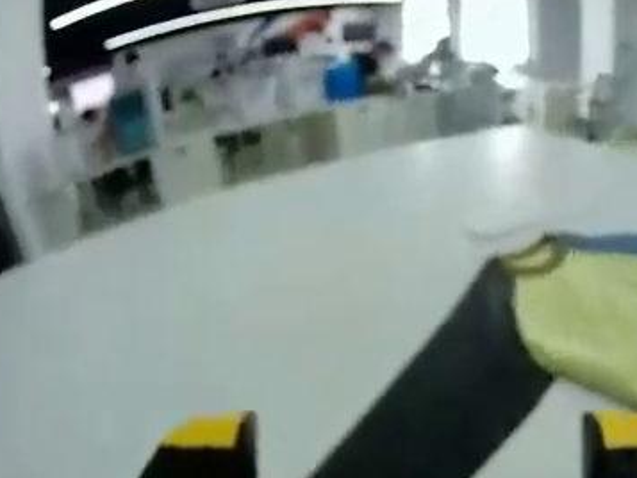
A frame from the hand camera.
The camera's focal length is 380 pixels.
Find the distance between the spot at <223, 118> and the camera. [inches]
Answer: The camera is 94.9 in from the spot at <223, 118>.
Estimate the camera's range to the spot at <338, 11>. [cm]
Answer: About 508.8 cm.
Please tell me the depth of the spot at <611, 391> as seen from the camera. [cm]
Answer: Looks like 25.8 cm.
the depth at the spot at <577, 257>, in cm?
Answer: Maybe 45.9 cm.
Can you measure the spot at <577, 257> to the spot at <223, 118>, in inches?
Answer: Roughly 92.6 in in a straight line.
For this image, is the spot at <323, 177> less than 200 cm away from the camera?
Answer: yep
